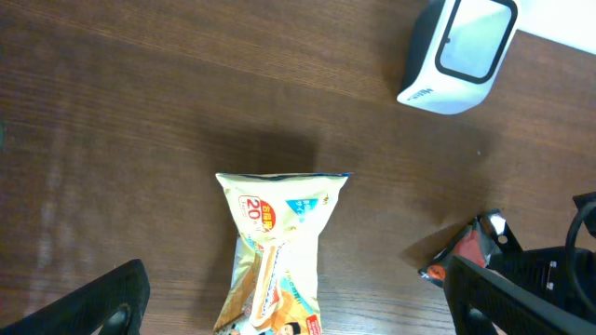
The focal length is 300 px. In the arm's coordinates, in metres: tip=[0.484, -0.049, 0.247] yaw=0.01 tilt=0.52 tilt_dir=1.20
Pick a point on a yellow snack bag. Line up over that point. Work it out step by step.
Yellow snack bag: pixel (282, 204)
Spot straight below the gripper: (255, 209)
Gap right in the picture ~ 0.026 m
Gap up in the picture ~ 0.005 m
Picture right, in the arm's axes = (cos(yaw), sin(yaw)) = (cos(0.01), sin(0.01)) = (1.000, 0.010)
Picture up, in the arm's axes = (-sin(yaw), cos(yaw)) = (-0.010, 1.000)
Move = gap right * picture right + gap up * picture up = 0.026 * (1.000, 0.010) + 0.005 * (-0.010, 1.000) = (0.026, 0.005) m
Target = tip + move = (0.484, -0.049) + (0.026, 0.005) = (0.510, -0.044) m
Distance to move = sqrt(0.026**2 + 0.005**2) = 0.026 m
Already lined up (within 0.02 m)? 0.026 >= 0.02, so no
